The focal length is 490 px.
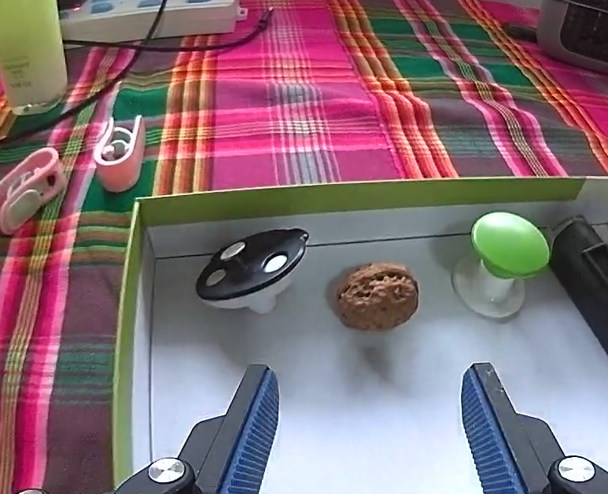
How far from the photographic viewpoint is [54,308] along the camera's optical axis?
18.6 centimetres

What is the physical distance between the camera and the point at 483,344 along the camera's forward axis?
0.18 m

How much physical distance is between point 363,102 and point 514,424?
0.23 m

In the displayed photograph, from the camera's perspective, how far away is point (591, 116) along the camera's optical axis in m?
0.31

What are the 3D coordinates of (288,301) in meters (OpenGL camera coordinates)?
(-0.006, -0.021, -0.191)

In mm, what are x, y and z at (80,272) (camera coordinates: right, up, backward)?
(-98, -11, -196)

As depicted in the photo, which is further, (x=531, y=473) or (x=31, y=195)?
(x=31, y=195)

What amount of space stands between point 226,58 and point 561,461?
12.56 inches

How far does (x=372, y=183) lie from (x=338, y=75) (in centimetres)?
15.6

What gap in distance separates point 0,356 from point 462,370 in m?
0.19

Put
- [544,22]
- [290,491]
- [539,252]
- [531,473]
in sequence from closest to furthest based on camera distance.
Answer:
[531,473]
[290,491]
[539,252]
[544,22]

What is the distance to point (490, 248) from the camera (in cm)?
17.3

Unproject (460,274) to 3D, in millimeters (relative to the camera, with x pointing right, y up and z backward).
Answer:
(67, -12, -199)

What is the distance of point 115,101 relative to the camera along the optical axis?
0.28 metres

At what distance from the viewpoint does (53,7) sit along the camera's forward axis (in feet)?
0.81

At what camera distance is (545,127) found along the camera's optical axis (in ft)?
0.92

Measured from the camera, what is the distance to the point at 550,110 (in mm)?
303

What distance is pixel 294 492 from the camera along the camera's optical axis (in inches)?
5.61

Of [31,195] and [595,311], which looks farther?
[31,195]

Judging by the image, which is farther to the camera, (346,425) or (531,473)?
(346,425)

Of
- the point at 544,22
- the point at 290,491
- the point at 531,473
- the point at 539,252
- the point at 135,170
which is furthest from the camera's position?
the point at 544,22

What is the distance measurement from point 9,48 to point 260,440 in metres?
0.28

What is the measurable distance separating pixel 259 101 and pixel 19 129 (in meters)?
0.16
